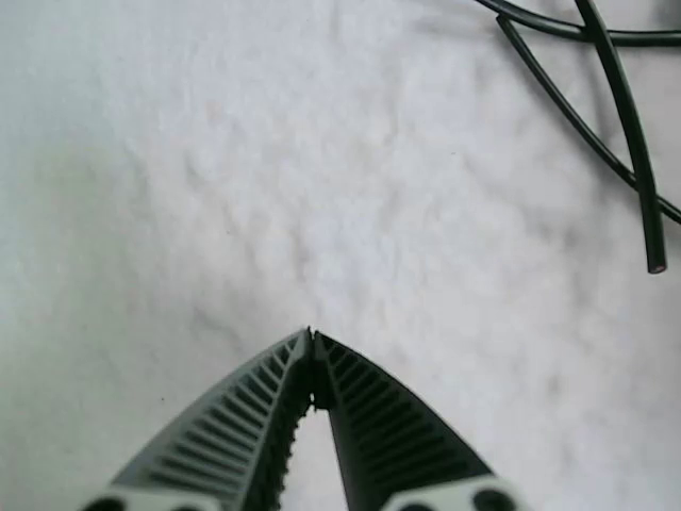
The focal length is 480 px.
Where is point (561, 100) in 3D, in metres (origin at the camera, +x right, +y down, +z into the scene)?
(0.075, -0.053, 0.164)

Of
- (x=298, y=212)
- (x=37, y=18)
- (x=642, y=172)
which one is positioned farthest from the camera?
(x=37, y=18)

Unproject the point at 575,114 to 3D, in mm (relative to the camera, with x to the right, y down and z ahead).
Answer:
(79, -48, 163)

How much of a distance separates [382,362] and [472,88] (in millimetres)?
102

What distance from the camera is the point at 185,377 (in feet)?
0.58

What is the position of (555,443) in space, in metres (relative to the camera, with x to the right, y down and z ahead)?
(0.069, 0.061, 0.156)

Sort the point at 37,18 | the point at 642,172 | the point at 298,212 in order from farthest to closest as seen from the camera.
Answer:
the point at 37,18
the point at 298,212
the point at 642,172

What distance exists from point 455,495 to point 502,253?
10.5 centimetres

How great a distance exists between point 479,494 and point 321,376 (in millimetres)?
48

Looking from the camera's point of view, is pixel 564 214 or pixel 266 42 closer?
pixel 564 214

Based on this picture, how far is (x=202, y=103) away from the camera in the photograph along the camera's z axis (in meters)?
0.19

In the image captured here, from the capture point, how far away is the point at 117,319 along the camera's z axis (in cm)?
18.3

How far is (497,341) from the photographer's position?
0.531 feet

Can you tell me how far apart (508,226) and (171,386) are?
0.438 feet

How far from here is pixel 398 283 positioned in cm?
16.9

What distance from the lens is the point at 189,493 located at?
7.4 cm

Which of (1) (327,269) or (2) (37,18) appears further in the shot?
(2) (37,18)

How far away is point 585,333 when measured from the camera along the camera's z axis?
15.8 cm

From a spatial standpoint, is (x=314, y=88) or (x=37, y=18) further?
(x=37, y=18)

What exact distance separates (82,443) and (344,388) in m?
0.13

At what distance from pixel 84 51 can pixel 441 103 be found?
0.480 feet

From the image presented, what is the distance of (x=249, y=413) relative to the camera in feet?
0.31

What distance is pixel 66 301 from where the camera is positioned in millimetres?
187
